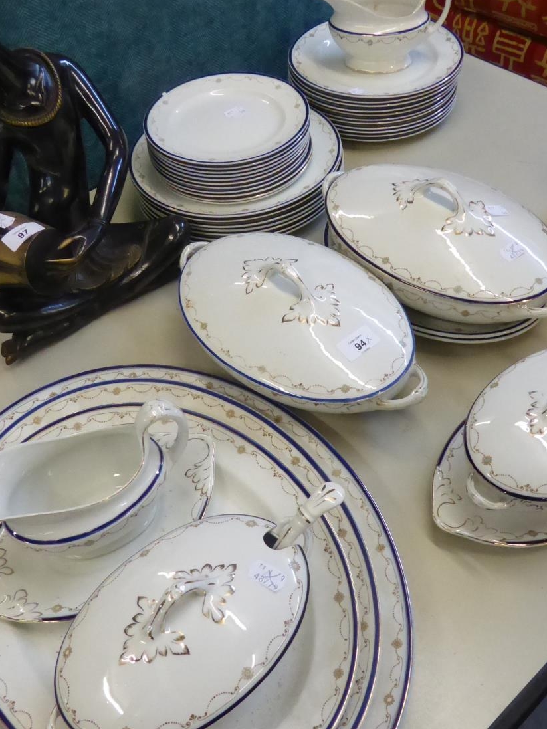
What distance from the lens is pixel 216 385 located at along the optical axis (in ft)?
2.10

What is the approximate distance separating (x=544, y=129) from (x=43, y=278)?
2.39 ft

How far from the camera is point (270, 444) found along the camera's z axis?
1.93 feet

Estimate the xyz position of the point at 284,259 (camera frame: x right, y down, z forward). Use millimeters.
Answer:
(10, -98, 636)

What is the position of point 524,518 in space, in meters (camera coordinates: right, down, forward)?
(0.21, 0.13, 0.56)

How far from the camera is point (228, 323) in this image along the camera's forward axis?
2.01ft

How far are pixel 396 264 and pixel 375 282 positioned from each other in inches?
1.4

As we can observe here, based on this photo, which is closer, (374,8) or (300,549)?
(300,549)

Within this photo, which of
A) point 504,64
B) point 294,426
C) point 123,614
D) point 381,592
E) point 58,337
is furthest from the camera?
point 504,64

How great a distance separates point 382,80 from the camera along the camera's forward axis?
94 cm

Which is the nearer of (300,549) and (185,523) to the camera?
(300,549)

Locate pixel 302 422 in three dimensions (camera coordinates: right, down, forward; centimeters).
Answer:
(3, 5, 61)

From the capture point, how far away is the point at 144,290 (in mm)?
784

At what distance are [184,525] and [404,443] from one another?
245 mm

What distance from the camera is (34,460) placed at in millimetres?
524

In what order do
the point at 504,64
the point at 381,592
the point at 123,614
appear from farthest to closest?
the point at 504,64 > the point at 381,592 > the point at 123,614

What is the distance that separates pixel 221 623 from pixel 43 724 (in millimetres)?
156

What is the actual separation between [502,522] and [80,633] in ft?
1.14

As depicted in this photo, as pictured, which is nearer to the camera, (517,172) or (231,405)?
(231,405)

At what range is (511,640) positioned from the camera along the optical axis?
522 millimetres

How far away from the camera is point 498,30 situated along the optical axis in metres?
1.90

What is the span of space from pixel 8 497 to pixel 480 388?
1.48ft

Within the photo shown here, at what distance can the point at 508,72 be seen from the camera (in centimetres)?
107
